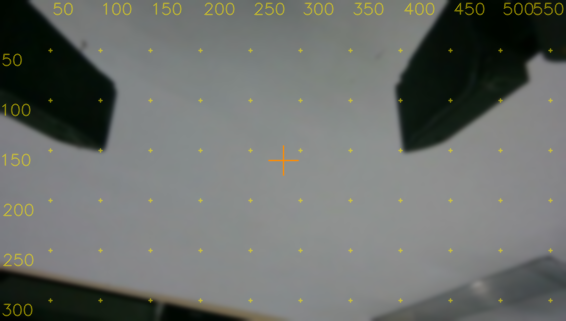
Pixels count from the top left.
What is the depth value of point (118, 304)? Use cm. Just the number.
141.0
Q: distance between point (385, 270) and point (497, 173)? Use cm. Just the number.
16.4
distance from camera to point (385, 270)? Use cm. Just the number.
31.9
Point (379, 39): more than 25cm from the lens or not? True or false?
false
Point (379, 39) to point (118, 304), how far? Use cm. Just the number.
170.8
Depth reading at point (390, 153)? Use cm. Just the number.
19.6
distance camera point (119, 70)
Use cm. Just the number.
15.5
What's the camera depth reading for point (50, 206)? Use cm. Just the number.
24.2
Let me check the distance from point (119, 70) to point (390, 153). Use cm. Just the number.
17.1
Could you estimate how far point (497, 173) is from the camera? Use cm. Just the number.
20.7
